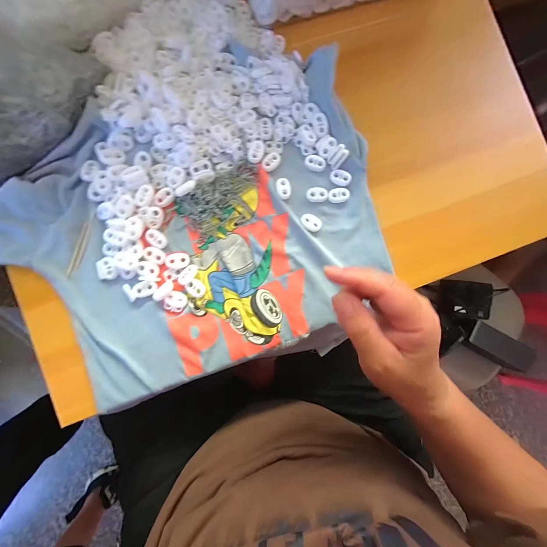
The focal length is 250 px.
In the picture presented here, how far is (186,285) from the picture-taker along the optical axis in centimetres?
24.5

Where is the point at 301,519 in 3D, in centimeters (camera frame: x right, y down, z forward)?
(2.3, 20.5, 20.6)

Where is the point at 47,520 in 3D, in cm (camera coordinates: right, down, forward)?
(-69.7, 76.0, 75.8)

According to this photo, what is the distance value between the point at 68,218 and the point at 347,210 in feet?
0.92

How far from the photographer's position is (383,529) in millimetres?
179

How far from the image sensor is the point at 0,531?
28.66 inches

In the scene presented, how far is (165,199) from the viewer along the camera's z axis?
24.8cm

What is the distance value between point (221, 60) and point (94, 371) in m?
0.34

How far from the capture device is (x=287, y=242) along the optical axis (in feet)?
0.85

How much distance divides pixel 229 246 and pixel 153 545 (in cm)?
33.6

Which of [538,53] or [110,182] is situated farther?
[538,53]

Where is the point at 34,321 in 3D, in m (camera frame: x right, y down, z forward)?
(-0.236, 0.047, 0.244)

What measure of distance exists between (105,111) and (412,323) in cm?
32.1

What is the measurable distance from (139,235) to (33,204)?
99 millimetres

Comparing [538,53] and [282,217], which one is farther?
[538,53]

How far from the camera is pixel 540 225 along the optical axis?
0.29 m

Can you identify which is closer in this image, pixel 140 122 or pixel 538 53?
pixel 140 122

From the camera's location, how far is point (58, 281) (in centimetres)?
23.9

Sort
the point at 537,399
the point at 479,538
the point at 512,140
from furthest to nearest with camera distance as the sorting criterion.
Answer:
1. the point at 537,399
2. the point at 512,140
3. the point at 479,538

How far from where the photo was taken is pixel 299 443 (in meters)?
0.26

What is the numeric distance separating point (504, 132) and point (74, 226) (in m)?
0.51

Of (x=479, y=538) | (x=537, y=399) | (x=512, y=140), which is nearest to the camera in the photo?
(x=479, y=538)

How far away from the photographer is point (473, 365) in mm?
520
